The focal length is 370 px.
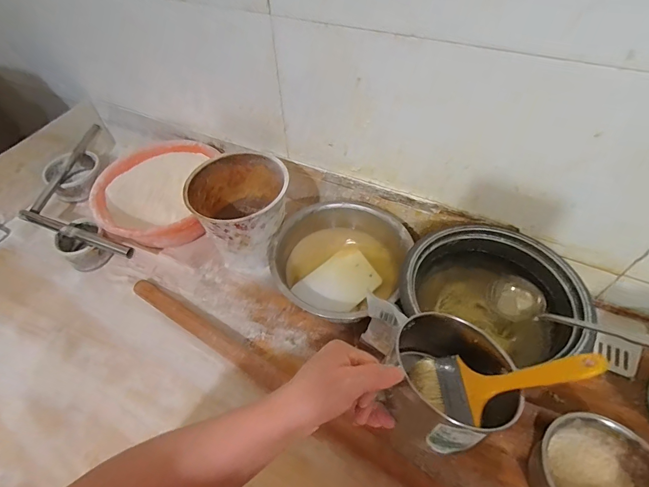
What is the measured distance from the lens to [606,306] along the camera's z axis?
0.644m

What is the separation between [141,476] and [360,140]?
0.540 meters

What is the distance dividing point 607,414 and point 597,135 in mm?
392

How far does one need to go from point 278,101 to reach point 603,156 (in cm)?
48.3

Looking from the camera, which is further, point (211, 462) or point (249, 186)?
point (249, 186)

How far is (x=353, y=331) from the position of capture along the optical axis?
626 mm

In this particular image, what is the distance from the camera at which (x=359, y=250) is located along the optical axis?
0.687 meters

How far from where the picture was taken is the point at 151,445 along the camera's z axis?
0.332 meters

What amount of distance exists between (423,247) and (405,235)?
0.166ft

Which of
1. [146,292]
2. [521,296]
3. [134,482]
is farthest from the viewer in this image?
[146,292]

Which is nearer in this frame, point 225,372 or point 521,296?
point 521,296

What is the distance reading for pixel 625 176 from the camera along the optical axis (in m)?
0.487

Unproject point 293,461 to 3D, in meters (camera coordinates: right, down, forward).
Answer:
(-0.045, 0.303, 0.507)

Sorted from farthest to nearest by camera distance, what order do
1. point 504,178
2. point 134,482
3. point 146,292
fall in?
1. point 146,292
2. point 504,178
3. point 134,482

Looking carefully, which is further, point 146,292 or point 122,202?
point 122,202

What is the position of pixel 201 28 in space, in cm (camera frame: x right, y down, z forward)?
(-23.6, -41.0, 68.3)

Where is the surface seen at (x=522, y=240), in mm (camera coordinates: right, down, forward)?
(312, -5, 599)

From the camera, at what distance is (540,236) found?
60.6 cm

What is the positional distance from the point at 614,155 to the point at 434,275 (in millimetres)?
292

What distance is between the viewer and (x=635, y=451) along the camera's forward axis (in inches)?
18.37

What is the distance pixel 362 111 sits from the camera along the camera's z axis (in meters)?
0.582

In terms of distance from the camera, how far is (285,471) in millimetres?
502

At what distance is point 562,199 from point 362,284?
12.62 inches
